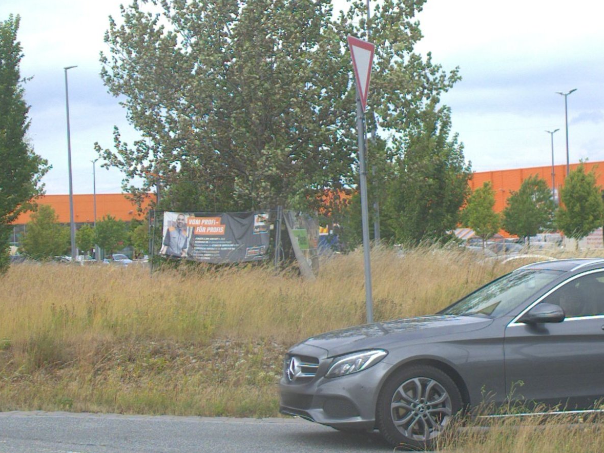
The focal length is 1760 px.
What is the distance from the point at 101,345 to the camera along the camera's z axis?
20.8m

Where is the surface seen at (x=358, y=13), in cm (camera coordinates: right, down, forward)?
(110, -410, 3408)

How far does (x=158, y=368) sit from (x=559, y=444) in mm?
10334

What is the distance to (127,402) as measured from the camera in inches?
668

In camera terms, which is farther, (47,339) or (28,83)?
(28,83)

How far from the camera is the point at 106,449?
43.6ft

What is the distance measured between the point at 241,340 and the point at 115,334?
1577 millimetres

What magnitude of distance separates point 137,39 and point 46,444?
22.1m

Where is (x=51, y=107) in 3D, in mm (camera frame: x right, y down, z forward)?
(-5808, -2753, 40738)

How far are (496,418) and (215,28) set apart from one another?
915 inches

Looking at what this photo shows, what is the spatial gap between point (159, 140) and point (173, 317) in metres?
13.1

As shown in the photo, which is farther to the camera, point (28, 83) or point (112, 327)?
point (28, 83)

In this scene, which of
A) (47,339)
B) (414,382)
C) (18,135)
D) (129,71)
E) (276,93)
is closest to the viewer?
(414,382)

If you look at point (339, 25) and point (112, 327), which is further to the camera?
point (339, 25)

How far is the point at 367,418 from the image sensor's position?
1310 cm

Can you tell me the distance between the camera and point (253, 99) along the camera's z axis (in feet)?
113

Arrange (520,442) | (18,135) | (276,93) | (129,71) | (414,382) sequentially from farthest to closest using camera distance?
(18,135) > (129,71) > (276,93) > (414,382) > (520,442)

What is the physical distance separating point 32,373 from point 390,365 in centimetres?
858

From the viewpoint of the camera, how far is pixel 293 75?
33612 mm

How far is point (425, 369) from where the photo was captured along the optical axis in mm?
13323

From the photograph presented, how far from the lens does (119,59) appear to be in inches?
1374

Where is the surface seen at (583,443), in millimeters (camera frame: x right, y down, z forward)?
(1681, 1284, 10479)

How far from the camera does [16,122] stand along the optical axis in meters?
39.9
